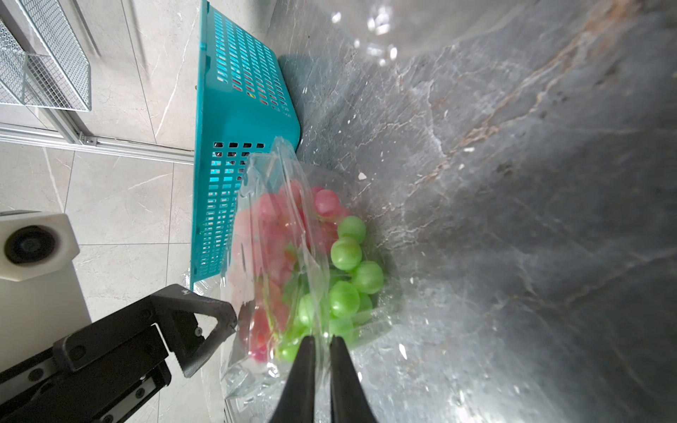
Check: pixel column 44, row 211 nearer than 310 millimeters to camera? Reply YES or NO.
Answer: NO
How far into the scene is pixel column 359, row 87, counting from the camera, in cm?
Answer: 18.1 centimeters
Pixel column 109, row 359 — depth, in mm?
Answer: 150 millimeters
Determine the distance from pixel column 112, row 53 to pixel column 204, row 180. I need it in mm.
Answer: 454 millimeters
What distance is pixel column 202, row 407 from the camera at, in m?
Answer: 0.692 meters
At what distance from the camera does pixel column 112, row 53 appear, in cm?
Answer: 46.5 centimeters
